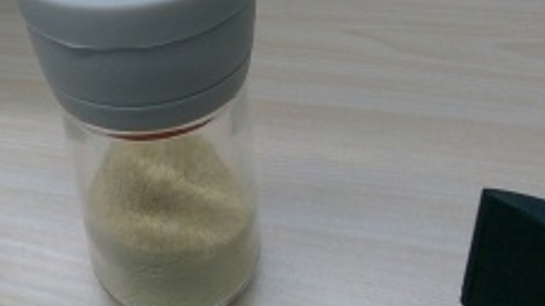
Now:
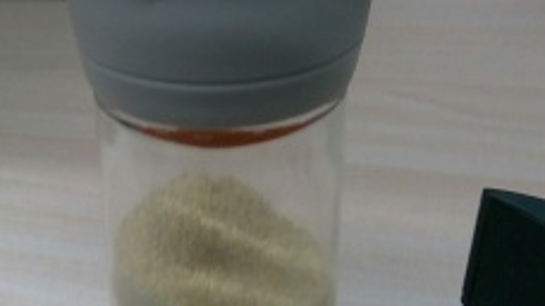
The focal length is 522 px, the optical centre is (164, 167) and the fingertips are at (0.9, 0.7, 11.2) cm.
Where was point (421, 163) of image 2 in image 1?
[361, 102]
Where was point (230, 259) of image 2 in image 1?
[174, 204]
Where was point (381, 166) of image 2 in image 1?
[325, 105]
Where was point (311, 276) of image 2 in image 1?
[235, 214]
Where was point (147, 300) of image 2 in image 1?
[108, 237]
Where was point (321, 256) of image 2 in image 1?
[244, 199]
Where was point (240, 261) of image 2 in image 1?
[181, 206]
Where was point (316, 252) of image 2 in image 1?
[240, 196]
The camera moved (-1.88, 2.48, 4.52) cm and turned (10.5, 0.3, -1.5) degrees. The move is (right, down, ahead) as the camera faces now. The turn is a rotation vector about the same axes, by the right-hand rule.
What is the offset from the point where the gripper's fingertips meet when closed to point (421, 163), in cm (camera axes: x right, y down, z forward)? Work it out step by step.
Same point in image 1: (361, 102)
Lens distortion: small
Corrected for the turn = (361, 102) rotated by (-10.5, -0.3, 1.5) degrees = (357, 203)
Disparity in x = 357 - 421 = -64 px
Pixels from centre = 357 - 164 = 193 px
Depth = (focal length × move right - pixels from centre × move ahead) / disparity = (522 × (-1.88) - 193 × 4.52) / (-64) = (-981.36 - 872.36) / (-64) = -1853.72 / (-64) = 29.0 cm
Right of the camera ≈ 14.4 cm
Down from the camera ≈ -0.2 cm
From the fingertips = (right, down, depth) - fingertips = (14.4, -0.2, 29.0) - (0.9, 0.7, 11.2) = (13.5, -0.9, 17.8) cm
If I closed now, would that point be between the fingertips? no
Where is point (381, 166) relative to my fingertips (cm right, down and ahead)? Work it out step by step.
Same point in image 1: (325, 105)
Lens distortion: small
Corrected for the turn = (325, 105) rotated by (-10.5, -0.3, 1.5) degrees = (322, 205)
Disparity in x = 322 - 381 = -59 px
Pixels from centre = 322 - 164 = 158 px
Depth = (focal length × move right - pixels from centre × move ahead) / disparity = (522 × (-1.88) - 158 × 4.52) / (-59) = (-981.36 - 714.16) / (-59) = -1695.52 / (-59) = 28.7 cm
Right of the camera = (x - centre x) × depth / focal length = (381 - 164) × 28.7 / 522 = 11.9 cm
Down from the camera = (y - centre y) × depth / focal length = (166 - 167) × 28.7 / 522 = -0.1 cm
From the fingertips = (right, down, depth) - fingertips = (11.9, -0.1, 28.7) - (0.9, 0.7, 11.2) = (11.0, -0.8, 17.5) cm
If I closed now, would that point be between the fingertips? no
